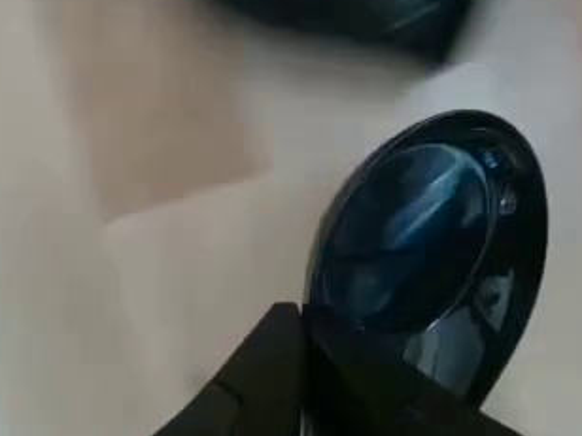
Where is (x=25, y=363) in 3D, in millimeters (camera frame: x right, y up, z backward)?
(-74, -40, -165)

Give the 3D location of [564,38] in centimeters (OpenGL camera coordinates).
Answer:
(7.0, 4.6, -16.3)

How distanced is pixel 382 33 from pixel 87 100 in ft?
0.259

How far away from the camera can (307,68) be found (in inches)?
6.41

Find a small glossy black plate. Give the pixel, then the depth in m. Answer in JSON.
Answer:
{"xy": [424, 244], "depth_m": 0.125}

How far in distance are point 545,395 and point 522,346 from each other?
0.014 m

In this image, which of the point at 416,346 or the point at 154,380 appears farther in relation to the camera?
the point at 154,380

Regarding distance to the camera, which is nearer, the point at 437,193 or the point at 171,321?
the point at 437,193

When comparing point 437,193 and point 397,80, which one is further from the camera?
point 397,80

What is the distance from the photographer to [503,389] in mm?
166

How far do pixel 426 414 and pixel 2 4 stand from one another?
154 millimetres

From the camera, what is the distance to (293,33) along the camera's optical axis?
145mm

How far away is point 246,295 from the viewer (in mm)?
165

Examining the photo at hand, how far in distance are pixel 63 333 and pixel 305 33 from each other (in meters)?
0.102

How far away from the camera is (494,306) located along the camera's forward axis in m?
0.136

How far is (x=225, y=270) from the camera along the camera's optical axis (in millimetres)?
164

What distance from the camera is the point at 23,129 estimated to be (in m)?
0.163

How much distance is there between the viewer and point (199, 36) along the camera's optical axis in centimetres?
16.2
